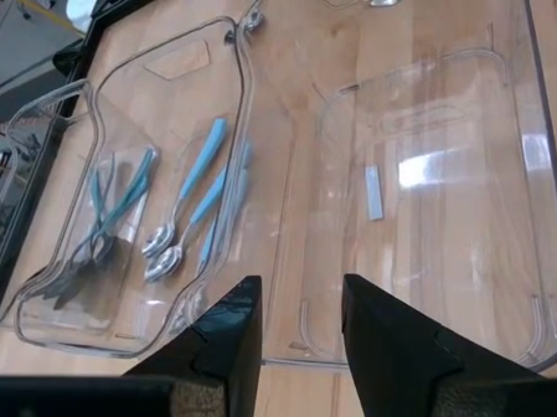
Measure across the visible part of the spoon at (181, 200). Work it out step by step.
True span ≈ 15.4 cm
Opposite edges: (149, 257), (225, 125)
Span in pixels = sqrt((225 - 149)^2 + (257 - 125)^2) = 152 px
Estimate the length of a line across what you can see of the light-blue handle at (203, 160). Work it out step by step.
True span ≈ 8.8 cm
Opposite edges: (186, 196), (224, 119)
Span in pixels = sqrt((224 - 186)^2 + (196 - 119)^2) = 86 px
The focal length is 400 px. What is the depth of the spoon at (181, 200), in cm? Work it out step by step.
Depth = focal length * true span / span in pixels = 400 * 15.4 / 152 = 40.5 cm
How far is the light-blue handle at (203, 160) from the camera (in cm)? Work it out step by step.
Depth = focal length * true span / span in pixels = 400 * 8.8 / 86 = 40.9 cm
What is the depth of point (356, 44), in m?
0.367
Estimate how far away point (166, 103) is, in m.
0.509
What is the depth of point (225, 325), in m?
0.074
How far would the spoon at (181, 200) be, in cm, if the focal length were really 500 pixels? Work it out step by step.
Depth = focal length * true span / span in pixels = 500 * 15.4 / 152 = 50.7 cm
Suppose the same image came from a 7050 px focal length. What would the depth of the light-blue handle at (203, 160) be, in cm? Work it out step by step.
Depth = focal length * true span / span in pixels = 7050 * 8.8 / 86 = 721.4 cm
